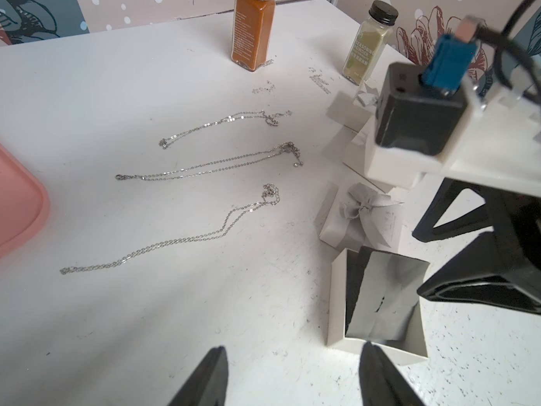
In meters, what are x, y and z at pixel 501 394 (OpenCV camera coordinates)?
(0.207, 0.160, 0.213)

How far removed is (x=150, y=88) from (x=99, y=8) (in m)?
0.16

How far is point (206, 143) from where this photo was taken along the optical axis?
306 mm

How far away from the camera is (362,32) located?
1.317 ft

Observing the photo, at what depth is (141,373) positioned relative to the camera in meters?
0.18

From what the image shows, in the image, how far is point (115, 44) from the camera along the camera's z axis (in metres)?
0.37

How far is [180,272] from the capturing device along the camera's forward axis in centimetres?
22.3

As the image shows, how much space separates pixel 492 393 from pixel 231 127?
36.5 cm

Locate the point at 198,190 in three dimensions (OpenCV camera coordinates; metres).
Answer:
(-0.070, -0.011, 0.270)

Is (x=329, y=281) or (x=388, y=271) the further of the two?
(x=329, y=281)

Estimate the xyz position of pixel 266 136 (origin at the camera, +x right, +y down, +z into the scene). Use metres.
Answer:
(-0.004, -0.077, 0.333)

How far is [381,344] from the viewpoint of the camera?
0.682ft

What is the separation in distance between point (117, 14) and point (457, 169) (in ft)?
1.62

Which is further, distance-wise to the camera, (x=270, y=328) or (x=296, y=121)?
(x=296, y=121)

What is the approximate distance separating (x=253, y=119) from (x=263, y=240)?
164 millimetres

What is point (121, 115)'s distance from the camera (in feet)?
0.99

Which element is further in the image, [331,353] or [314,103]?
[314,103]

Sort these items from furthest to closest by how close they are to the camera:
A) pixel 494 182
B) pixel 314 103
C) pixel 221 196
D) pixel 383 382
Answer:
pixel 314 103 > pixel 221 196 > pixel 494 182 > pixel 383 382

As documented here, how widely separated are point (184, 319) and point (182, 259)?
4.6 cm

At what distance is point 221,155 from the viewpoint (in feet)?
0.99

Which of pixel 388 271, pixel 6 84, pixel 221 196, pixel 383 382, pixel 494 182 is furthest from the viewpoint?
pixel 6 84

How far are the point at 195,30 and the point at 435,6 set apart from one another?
1.667 ft

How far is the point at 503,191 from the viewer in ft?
0.42
